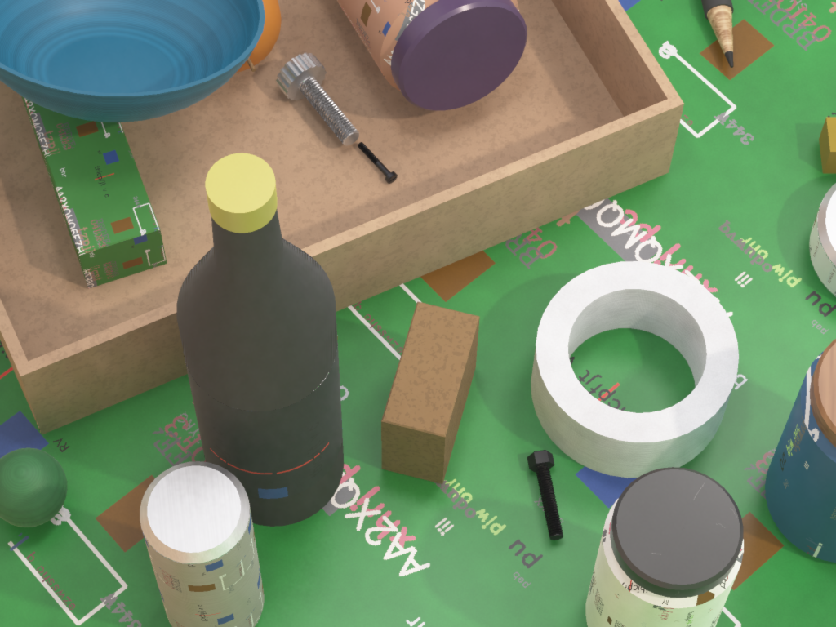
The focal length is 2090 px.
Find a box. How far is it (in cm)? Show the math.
Pixel: (429, 392)
Opposite edges: (405, 474), (452, 310)
Apparent size = sqrt((452 - 405)^2 + (474 - 310)^2) = 171 px
Physical size: about 9.6 cm
Distance from the camera = focal length * physical size / apparent size = 2090 * 9.6 / 171 = 117.3 cm
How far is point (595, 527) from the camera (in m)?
1.147
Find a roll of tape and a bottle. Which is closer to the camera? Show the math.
Roll of tape: pixel (655, 313), depth: about 118.1 cm
Bottle: pixel (263, 351), depth: about 97.1 cm
Depths: 97.1 < 118.1
Closer: bottle
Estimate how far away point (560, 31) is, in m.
1.296
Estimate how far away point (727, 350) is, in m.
1.145
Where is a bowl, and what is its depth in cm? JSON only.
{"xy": [124, 53], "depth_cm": 121.3}
